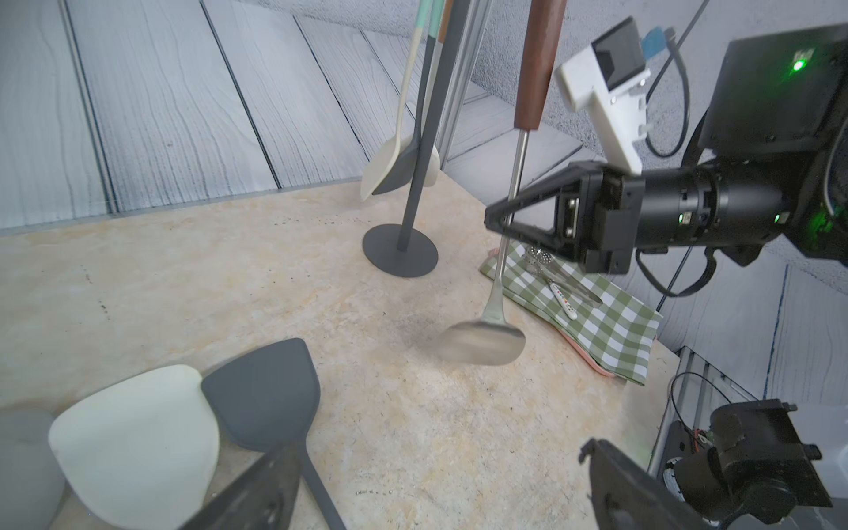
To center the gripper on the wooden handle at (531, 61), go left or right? right
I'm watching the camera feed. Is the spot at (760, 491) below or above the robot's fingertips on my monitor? below
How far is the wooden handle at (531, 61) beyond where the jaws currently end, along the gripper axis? 189 mm
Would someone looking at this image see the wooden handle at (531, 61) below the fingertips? no
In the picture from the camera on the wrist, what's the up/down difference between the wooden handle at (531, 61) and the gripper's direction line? 123 mm up
